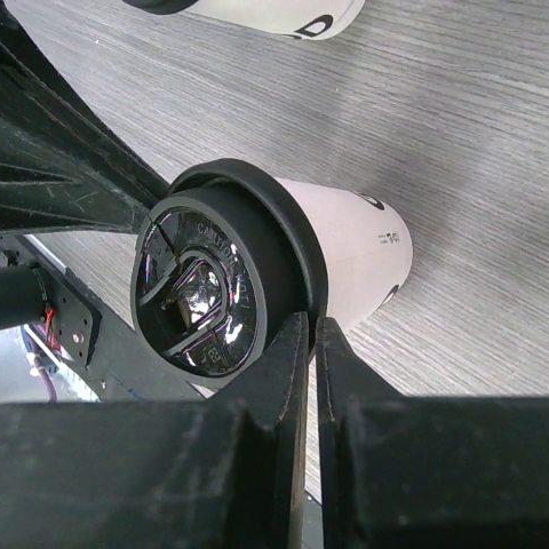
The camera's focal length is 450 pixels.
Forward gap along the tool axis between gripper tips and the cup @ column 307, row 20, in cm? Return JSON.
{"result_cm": 14.9}

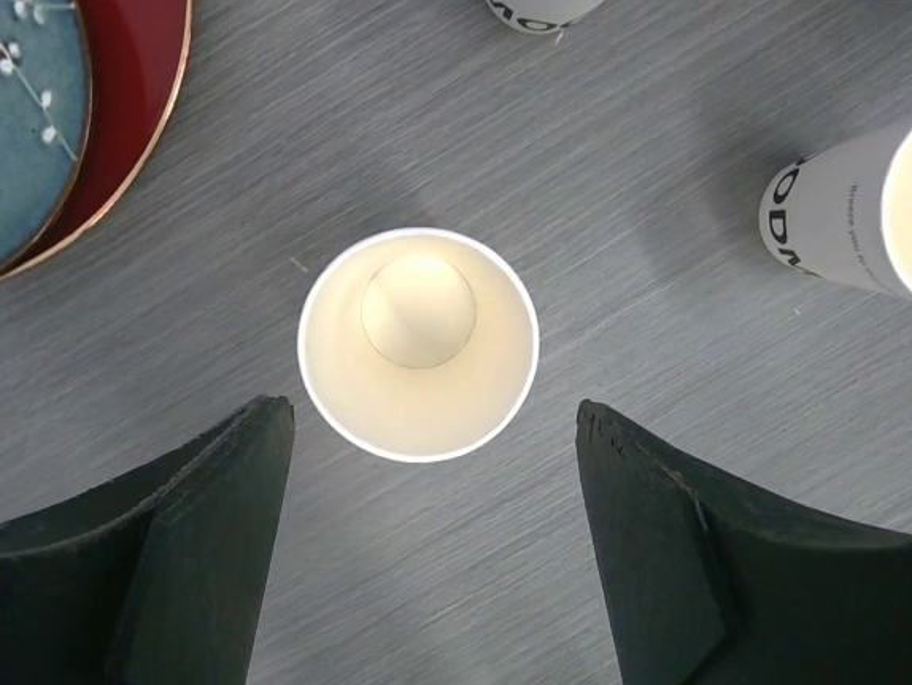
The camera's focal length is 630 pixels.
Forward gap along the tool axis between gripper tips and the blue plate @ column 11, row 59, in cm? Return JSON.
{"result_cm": 20.8}

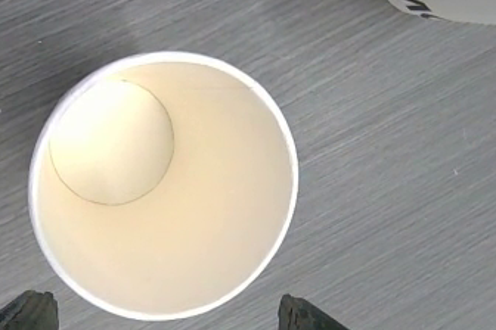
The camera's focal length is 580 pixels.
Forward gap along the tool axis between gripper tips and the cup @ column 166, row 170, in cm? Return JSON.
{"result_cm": 12.9}

